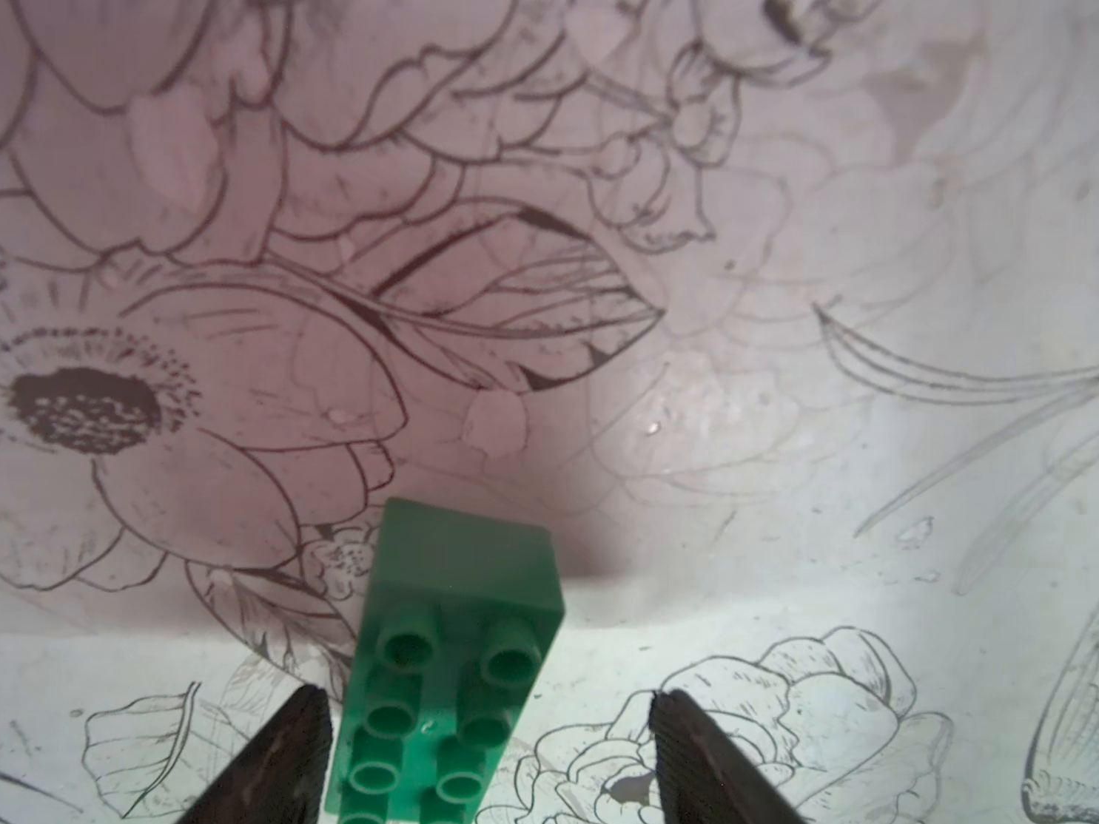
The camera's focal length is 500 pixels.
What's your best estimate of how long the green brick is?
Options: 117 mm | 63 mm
63 mm
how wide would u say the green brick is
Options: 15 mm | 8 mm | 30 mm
30 mm
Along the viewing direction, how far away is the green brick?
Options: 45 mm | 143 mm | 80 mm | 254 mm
80 mm
